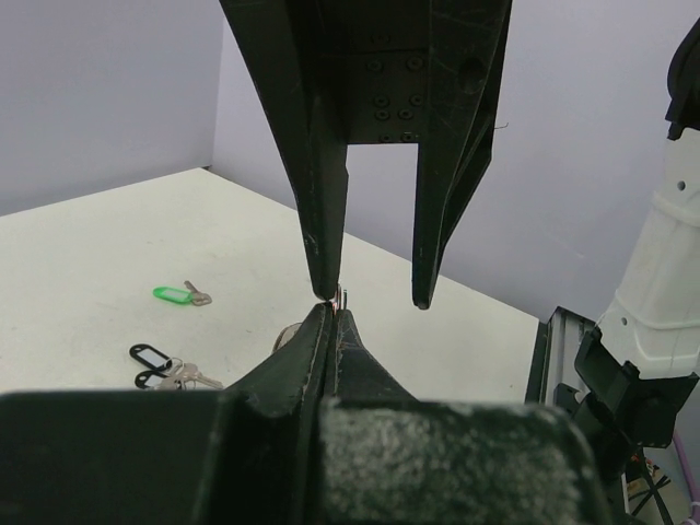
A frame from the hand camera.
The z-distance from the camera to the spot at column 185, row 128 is 32 in.
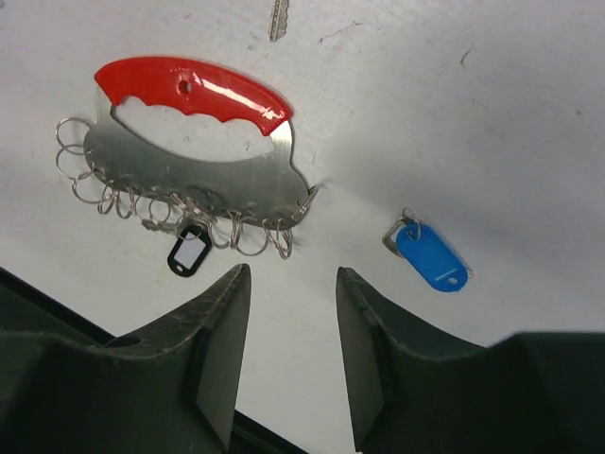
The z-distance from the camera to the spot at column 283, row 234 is 9 in.
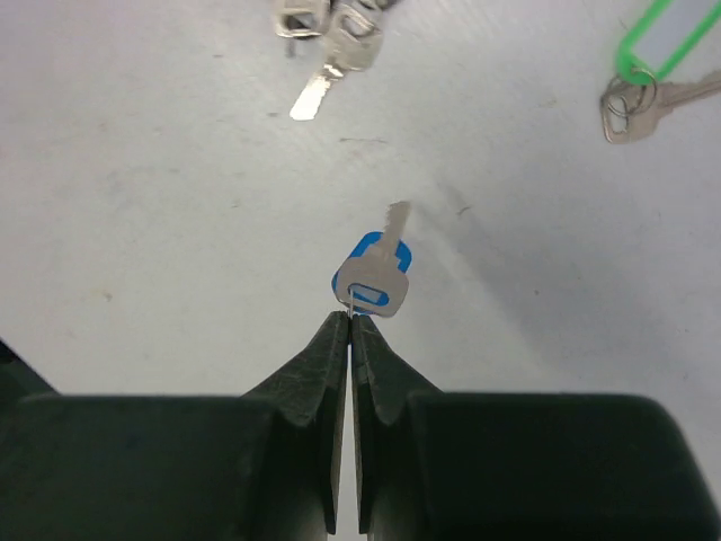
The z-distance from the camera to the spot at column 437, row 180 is 8 in.
